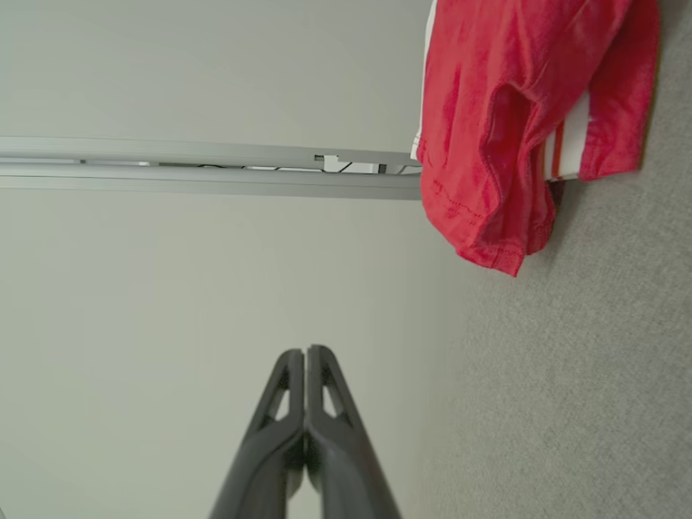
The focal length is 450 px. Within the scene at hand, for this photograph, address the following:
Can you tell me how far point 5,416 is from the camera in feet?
2.60

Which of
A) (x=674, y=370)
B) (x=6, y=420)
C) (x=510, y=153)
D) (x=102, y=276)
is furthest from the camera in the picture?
(x=6, y=420)

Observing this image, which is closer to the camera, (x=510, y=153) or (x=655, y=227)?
(x=655, y=227)

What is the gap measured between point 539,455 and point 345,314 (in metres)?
0.53

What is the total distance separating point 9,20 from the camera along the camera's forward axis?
53.5cm

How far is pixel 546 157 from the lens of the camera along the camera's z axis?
22.1 cm

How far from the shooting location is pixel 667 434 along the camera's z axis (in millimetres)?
167

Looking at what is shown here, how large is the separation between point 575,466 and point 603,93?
0.17 m

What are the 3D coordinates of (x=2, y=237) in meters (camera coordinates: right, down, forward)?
(-0.534, -0.036, 0.642)

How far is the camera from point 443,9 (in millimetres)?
273

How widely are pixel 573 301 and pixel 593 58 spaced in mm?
112

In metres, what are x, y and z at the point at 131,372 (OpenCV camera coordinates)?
(-0.387, 0.205, 0.765)

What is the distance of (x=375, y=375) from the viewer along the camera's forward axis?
83.6 cm

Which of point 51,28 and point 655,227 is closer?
point 655,227

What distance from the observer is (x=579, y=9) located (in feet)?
0.58

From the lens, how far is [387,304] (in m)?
0.77

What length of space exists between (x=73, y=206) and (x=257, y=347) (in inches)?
14.70

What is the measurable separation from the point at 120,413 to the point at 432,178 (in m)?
0.79

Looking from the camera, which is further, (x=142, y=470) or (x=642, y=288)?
(x=142, y=470)

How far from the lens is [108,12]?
549 millimetres

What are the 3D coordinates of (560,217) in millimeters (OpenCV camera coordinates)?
(113, -22, 249)

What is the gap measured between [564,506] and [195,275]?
0.60m

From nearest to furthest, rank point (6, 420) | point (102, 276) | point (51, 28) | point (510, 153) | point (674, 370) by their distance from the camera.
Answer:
point (674, 370), point (510, 153), point (51, 28), point (102, 276), point (6, 420)
